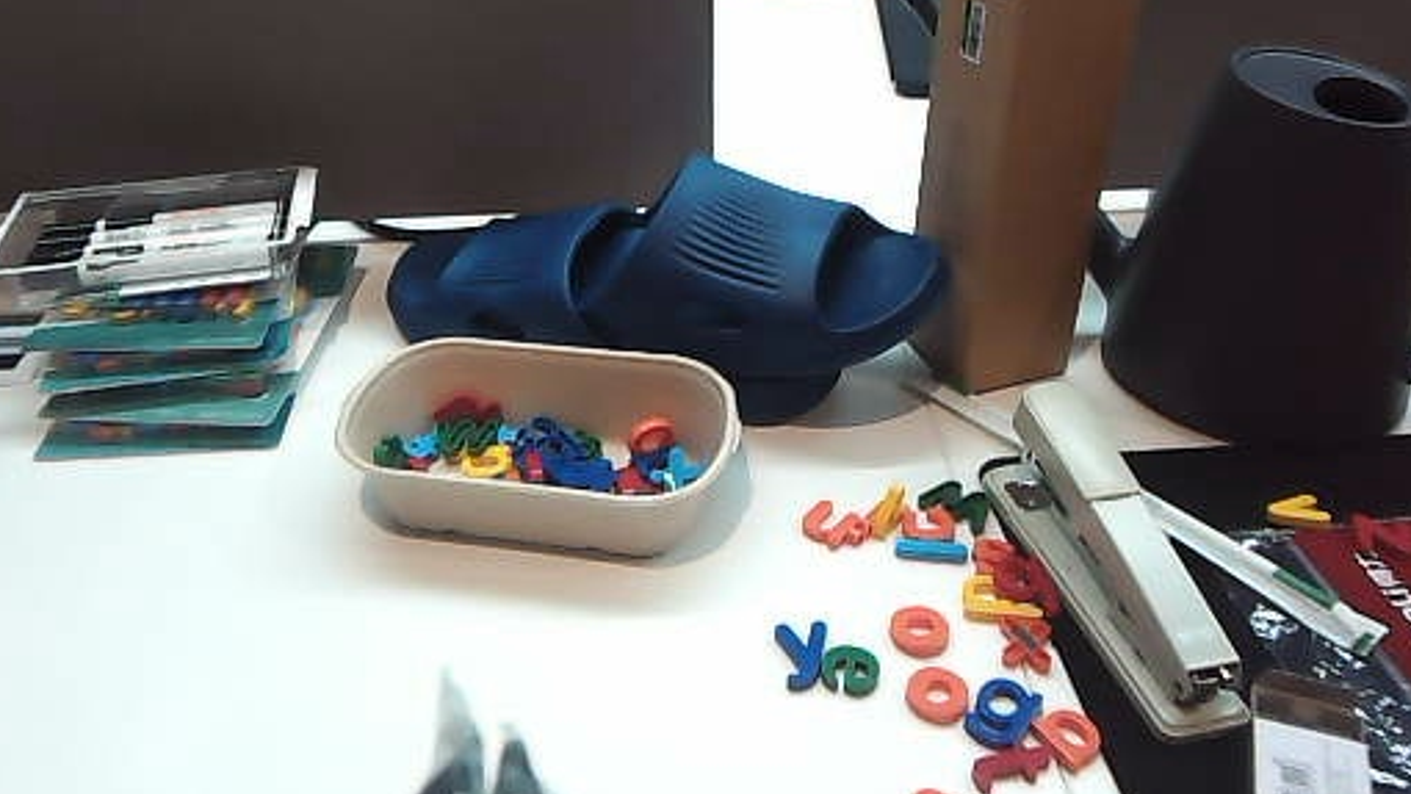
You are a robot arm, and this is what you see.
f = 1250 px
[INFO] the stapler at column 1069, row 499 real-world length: 15.0 cm
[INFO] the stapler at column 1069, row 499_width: 5.2 cm
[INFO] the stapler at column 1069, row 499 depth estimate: 54.0 cm
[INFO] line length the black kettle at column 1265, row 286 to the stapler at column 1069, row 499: 16.6 cm
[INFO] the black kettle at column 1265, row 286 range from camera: 61.0 cm
